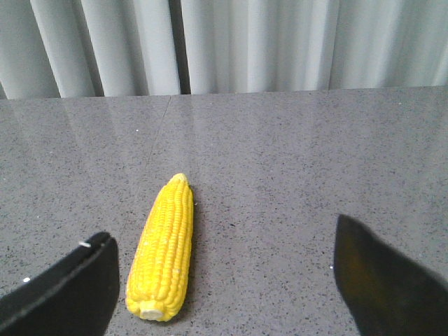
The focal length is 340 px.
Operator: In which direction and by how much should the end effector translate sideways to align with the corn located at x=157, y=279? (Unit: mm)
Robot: 56 to the left
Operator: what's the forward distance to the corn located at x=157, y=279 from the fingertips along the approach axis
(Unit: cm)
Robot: 13.0
